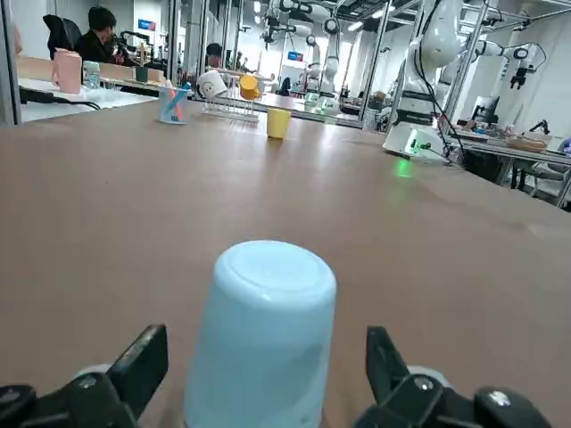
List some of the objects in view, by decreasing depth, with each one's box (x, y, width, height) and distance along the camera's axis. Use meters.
white wire rack: [201, 75, 59, 48], 1.520 m
yellow cup: [239, 75, 22, 26], 1.333 m
white mug: [197, 70, 31, 30], 1.328 m
pink pitcher: [52, 48, 30, 46], 1.315 m
yellow cup: [267, 108, 24, 31], 1.067 m
light blue cup: [159, 86, 30, 39], 1.015 m
light blue cup: [184, 241, 152, 187], 0.145 m

